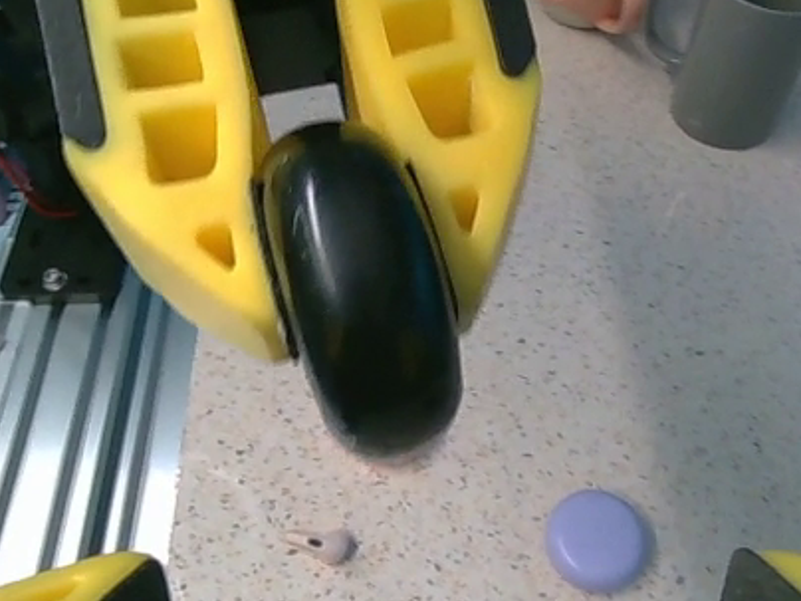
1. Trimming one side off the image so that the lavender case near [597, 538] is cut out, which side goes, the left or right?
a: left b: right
b: right
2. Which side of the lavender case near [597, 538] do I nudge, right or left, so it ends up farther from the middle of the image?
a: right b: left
b: left
